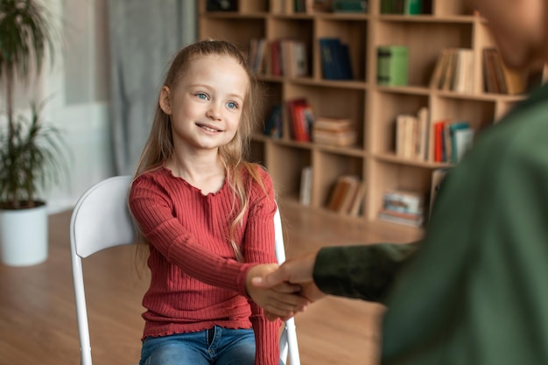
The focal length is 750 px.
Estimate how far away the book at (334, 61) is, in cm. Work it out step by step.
Endpoints: (335, 38), (335, 79)
Physical span ≈ 25.0 cm
Apparent span = 79 − 38 = 41 px
Depth = focal length × physical span ÷ apparent span = 750 × 25.0 ÷ 41 = 457.3 cm
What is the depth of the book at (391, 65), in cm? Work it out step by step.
Endpoints: (393, 45), (393, 85)
Physical span ≈ 22.8 cm
Apparent span = 85 − 45 = 40 px
Depth = focal length × physical span ÷ apparent span = 750 × 22.8 ÷ 40 = 427.5 cm
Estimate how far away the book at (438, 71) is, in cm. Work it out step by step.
Endpoints: (447, 48), (434, 88)
Physical span ≈ 23.1 cm
Apparent span = √((447 − 434)² + (88 − 48)²) = 42 px
Depth = focal length × physical span ÷ apparent span = 750 × 23.1 ÷ 42 = 412.5 cm
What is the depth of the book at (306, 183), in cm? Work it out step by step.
Endpoints: (307, 166), (304, 205)
Physical span ≈ 24.8 cm
Apparent span = √((307 − 304)² + (205 − 166)²) = 39 px
Depth = focal length × physical span ÷ apparent span = 750 × 24.8 ÷ 39 = 476.9 cm
